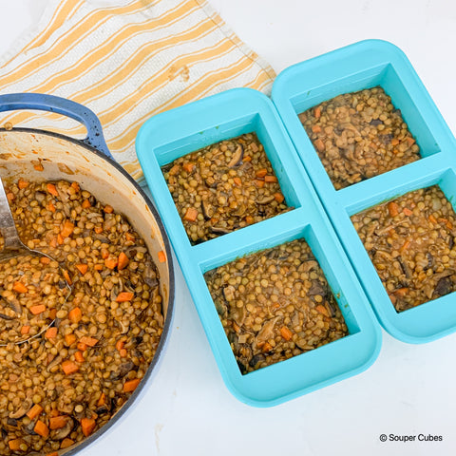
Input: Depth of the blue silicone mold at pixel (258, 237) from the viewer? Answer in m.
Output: 0.648 meters
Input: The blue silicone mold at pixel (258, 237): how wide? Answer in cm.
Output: 12.8 centimeters
